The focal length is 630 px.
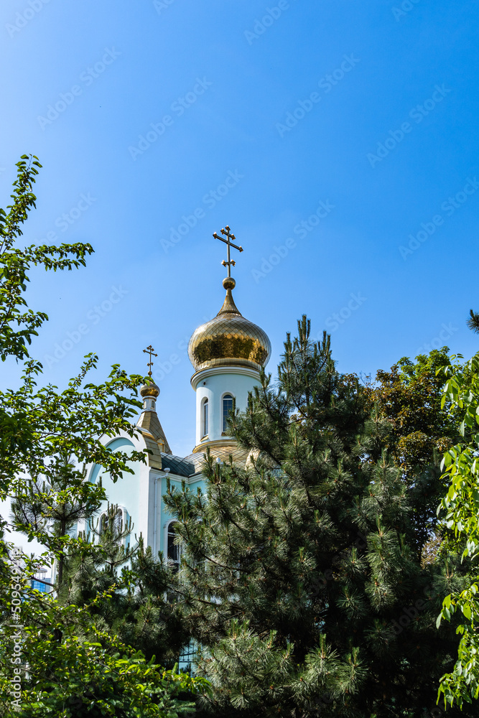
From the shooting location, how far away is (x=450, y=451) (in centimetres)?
423

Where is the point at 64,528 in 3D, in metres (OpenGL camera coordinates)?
(-2.71, -2.63, -9.81)

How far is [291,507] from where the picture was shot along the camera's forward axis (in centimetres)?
748

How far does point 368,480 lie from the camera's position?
26.2ft

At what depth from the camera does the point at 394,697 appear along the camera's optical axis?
7.31 meters

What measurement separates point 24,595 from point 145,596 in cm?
407

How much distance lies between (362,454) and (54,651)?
16.8ft

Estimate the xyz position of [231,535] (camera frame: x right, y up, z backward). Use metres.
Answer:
(-0.10, -2.17, -7.75)

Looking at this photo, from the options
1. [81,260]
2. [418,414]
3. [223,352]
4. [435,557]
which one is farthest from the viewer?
[223,352]

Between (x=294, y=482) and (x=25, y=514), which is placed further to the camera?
(x=25, y=514)

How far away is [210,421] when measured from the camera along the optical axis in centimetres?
2042

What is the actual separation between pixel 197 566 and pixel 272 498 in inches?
54.8

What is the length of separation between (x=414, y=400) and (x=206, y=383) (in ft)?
29.5

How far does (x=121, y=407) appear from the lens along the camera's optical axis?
15.8 ft

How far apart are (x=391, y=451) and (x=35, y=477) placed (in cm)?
519

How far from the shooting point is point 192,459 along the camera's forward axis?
62.8 feet

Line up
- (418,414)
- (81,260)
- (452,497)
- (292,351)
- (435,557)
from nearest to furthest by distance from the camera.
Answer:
(452,497), (81,260), (435,557), (292,351), (418,414)

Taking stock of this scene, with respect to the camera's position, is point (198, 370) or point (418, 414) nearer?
point (418, 414)

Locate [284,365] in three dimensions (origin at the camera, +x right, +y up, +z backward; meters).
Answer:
(0.65, -0.09, -9.16)

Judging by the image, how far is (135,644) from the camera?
7.73 meters

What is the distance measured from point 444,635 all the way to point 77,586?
488 centimetres

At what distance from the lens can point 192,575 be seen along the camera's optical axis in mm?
8117

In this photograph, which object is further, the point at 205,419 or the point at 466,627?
the point at 205,419
